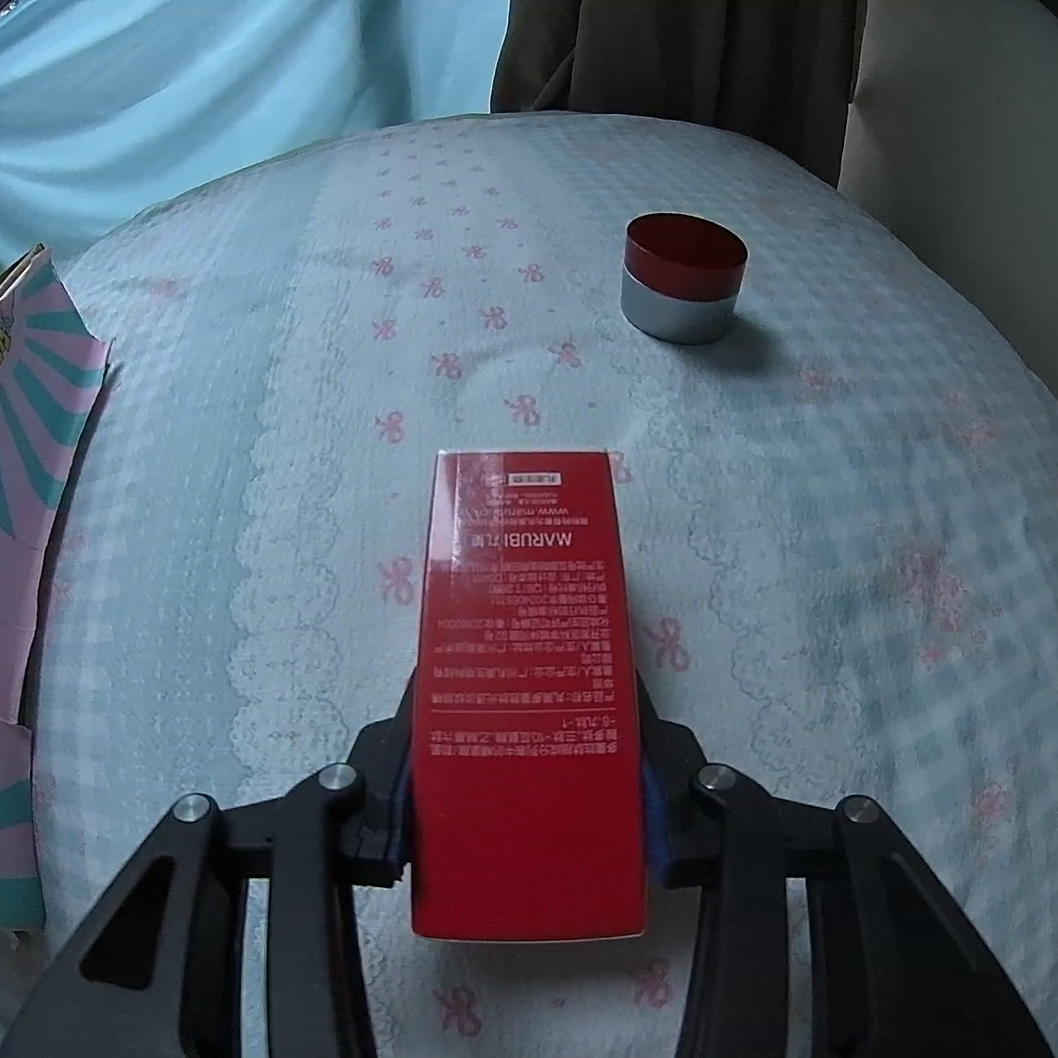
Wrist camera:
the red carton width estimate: 0.041 m.
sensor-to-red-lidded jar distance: 0.165 m.
